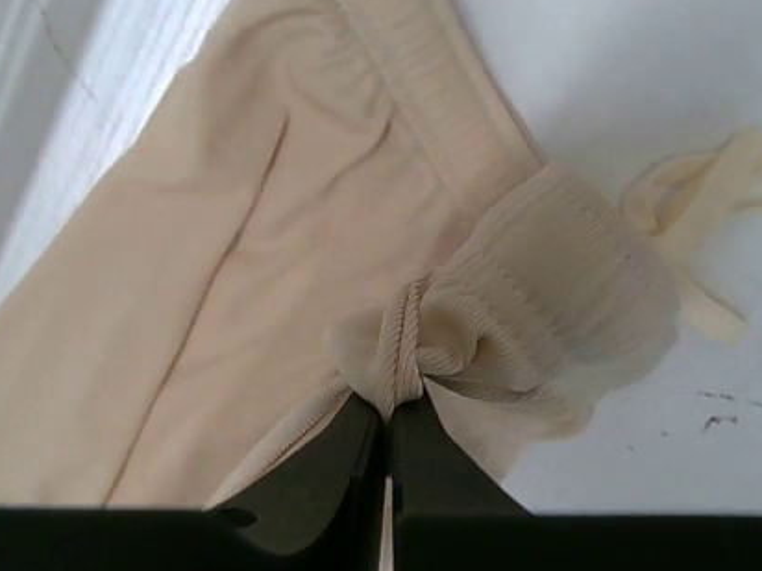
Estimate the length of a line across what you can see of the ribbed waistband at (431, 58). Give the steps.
True size: about 3.1 cm
Edges: (388, 84), (467, 38)
Size in pixels = sqrt((467 - 388)^2 + (84 - 38)^2) = 91 px
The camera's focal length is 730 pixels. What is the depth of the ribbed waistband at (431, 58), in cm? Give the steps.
Distance = focal length * true size / size in pixels = 730 * 3.1 / 91 = 24.9 cm
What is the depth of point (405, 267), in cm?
26.7
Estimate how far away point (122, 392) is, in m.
0.277
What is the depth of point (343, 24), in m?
0.240
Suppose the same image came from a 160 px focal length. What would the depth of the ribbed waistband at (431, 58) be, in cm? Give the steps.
Distance = focal length * true size / size in pixels = 160 * 3.1 / 91 = 5.5 cm
